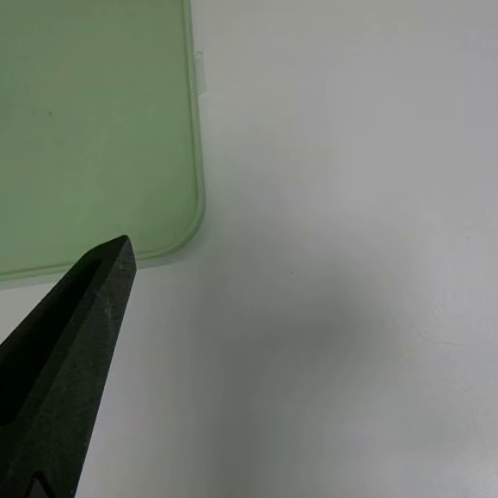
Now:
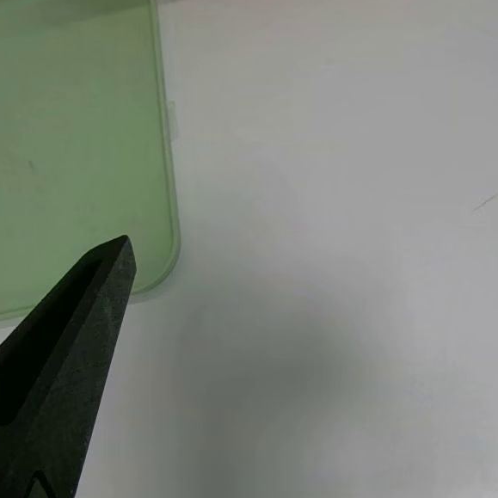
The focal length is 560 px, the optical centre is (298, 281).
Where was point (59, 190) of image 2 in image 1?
[81, 143]
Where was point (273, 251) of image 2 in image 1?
[302, 216]
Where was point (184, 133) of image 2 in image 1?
[212, 86]
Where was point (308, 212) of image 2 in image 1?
[342, 176]
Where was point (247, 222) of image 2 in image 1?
[276, 184]
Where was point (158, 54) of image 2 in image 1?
out of view
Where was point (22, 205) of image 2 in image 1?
[42, 158]
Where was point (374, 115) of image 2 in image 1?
[418, 72]
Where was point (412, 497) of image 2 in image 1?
[438, 481]
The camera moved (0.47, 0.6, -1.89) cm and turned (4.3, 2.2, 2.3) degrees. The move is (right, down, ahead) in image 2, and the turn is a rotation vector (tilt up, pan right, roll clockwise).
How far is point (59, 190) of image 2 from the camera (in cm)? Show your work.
Same point in image 1: (81, 143)
Lens distortion: small
Corrected for the turn = (81, 143) rotated by (-4.3, -2.2, -2.3) degrees = (55, 194)
Disparity in x = 55 - 59 = -4 px, too small to triangulate
Depth by eye: about 39.4 cm
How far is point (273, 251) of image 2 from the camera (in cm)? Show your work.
Same point in image 1: (302, 216)
Lens distortion: small
Corrected for the turn = (302, 216) rotated by (-4.3, -2.2, -2.3) degrees = (279, 259)
Disparity in y = 259 - 251 = 8 px, too small to triangulate
Depth by eye: about 36.3 cm
